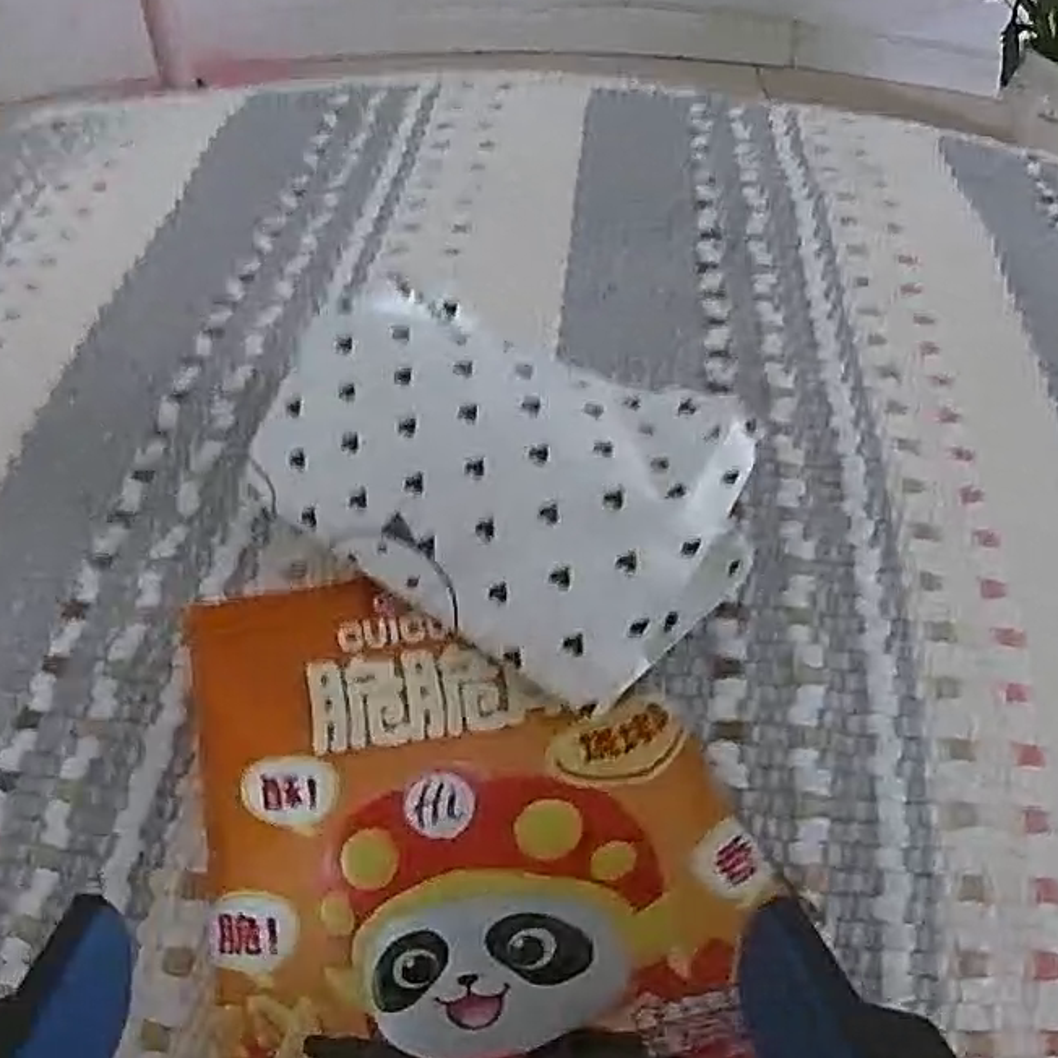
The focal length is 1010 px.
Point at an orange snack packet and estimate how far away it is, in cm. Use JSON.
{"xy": [477, 899], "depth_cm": 13.9}
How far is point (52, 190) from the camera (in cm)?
29.3
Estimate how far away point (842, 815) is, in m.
0.149
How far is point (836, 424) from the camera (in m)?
0.199
